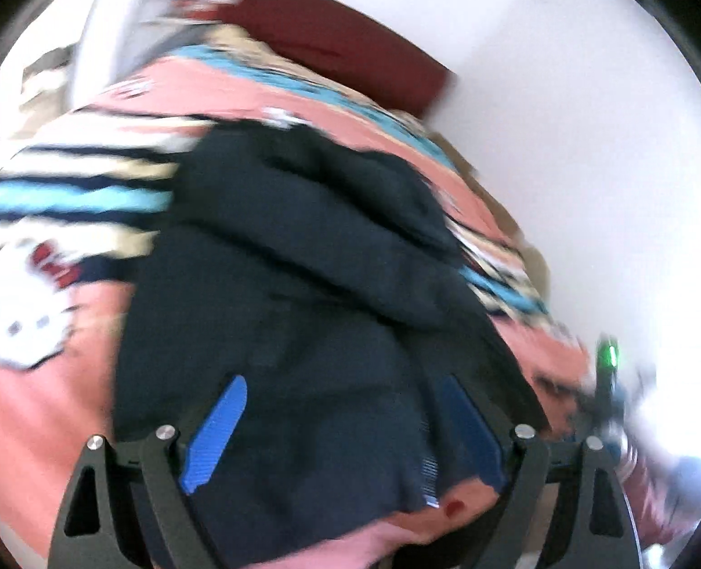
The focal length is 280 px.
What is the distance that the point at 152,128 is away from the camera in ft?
1.150

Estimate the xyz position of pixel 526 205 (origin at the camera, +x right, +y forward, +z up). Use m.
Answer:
(0.785, 1.020, 0.362)

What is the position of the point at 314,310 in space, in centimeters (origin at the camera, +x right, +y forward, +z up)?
(-3.1, 24.2, -2.2)

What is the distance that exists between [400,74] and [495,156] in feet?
2.656

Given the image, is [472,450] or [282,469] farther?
[282,469]

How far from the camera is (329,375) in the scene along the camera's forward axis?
206mm

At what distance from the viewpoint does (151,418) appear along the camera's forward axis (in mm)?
125

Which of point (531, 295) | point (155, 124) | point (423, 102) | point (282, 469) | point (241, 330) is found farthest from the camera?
point (423, 102)

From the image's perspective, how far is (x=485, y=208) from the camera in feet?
3.642

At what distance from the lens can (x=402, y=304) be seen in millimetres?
281

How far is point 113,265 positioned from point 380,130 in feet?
3.975

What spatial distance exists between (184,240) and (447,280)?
0.288 m

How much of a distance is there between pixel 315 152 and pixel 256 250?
0.126 m

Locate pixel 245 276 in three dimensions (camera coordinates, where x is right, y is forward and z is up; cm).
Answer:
(-9.2, 23.0, 0.8)

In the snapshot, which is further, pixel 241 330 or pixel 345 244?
pixel 345 244

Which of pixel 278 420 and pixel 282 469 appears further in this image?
pixel 278 420

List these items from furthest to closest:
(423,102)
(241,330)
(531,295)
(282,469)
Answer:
1. (423,102)
2. (531,295)
3. (241,330)
4. (282,469)

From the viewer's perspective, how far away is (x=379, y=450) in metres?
0.181

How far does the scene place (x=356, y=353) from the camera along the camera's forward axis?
0.757 feet

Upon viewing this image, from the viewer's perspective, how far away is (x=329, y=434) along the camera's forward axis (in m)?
0.171

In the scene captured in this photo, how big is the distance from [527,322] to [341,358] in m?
0.660

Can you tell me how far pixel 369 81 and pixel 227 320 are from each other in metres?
1.758

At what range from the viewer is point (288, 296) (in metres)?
0.238
